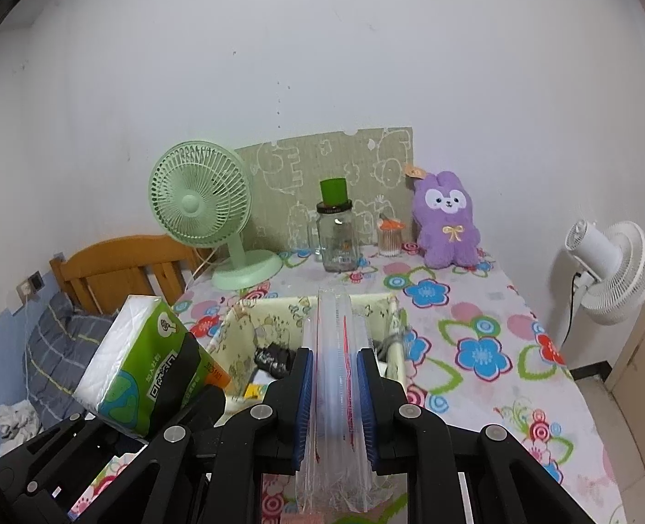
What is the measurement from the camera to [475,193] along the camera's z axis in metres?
0.610

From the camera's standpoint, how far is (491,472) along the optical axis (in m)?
0.045

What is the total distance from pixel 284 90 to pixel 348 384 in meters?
0.656

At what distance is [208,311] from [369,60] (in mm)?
644

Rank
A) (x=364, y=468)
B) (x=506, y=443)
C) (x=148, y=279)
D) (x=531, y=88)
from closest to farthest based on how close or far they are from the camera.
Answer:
(x=506, y=443) → (x=364, y=468) → (x=531, y=88) → (x=148, y=279)

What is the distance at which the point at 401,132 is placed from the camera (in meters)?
0.582

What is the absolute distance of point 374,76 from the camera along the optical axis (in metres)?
0.531

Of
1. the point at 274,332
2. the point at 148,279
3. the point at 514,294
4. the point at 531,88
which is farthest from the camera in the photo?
the point at 148,279

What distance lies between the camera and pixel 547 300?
689 millimetres

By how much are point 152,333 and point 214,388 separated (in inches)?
1.48

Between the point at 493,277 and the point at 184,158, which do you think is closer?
the point at 184,158

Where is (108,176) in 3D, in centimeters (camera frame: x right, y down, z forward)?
(-70.1, -29.8, 70.3)

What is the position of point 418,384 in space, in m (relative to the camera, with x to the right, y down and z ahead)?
(0.115, 0.145, 0.301)

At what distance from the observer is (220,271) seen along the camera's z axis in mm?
644

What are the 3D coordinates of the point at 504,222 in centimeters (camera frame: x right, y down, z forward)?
(47.2, -11.3, 62.5)

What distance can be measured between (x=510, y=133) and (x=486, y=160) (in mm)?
103

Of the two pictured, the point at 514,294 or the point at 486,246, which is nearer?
the point at 514,294

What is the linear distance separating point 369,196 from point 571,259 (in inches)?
26.15

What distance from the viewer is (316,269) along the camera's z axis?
622 millimetres

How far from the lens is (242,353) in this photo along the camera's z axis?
12.77 inches

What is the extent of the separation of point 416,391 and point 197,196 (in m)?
0.460

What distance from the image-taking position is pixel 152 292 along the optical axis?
87.6cm
